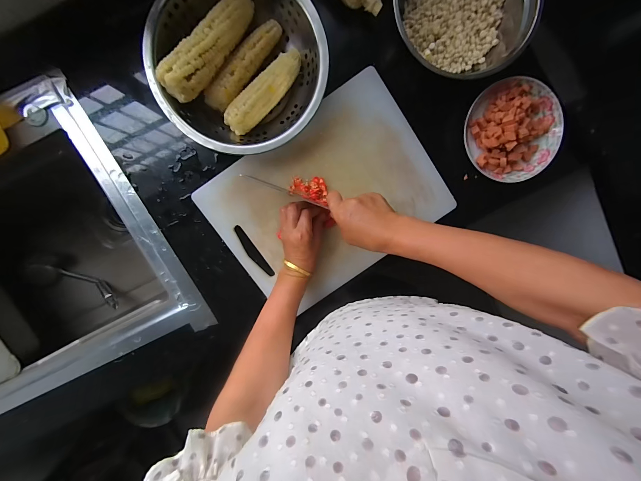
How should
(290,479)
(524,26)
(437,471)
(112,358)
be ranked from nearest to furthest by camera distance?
(437,471)
(290,479)
(524,26)
(112,358)

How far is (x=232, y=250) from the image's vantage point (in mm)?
504

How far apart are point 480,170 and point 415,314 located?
355 mm

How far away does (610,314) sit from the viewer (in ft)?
0.624

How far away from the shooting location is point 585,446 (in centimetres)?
12.0

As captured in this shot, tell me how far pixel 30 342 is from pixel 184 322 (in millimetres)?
384

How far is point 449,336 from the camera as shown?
0.698 feet

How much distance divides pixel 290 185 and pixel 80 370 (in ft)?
1.852

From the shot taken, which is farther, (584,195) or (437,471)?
(584,195)

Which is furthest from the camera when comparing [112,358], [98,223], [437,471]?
[98,223]

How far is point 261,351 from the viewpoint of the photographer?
0.376 meters

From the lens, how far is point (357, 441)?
16.0 cm

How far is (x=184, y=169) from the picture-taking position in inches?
19.60

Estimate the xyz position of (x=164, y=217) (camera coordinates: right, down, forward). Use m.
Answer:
(-0.288, -0.041, 0.508)

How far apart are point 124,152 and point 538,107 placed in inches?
29.61

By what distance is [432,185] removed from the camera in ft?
1.629

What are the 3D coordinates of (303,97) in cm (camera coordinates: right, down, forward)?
(-2.9, -24.5, 47.3)

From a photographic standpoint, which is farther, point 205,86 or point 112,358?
point 112,358

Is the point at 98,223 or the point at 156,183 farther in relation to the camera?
the point at 98,223

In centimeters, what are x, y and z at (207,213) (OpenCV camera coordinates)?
(-20.2, -4.7, 49.0)

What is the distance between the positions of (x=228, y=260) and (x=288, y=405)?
362 millimetres

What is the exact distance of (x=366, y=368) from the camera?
0.675ft

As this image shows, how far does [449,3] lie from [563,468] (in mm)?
617
